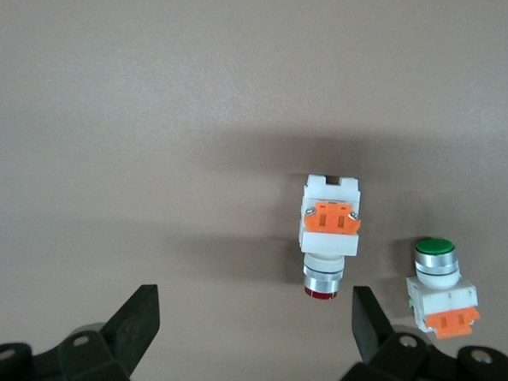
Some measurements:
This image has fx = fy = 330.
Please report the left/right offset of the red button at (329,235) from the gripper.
right 0.05m
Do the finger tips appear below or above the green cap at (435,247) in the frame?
below
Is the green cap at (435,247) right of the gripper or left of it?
right
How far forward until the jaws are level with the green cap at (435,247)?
0.07m
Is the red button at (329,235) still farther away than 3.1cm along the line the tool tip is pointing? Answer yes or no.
yes
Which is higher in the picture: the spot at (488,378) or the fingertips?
the fingertips
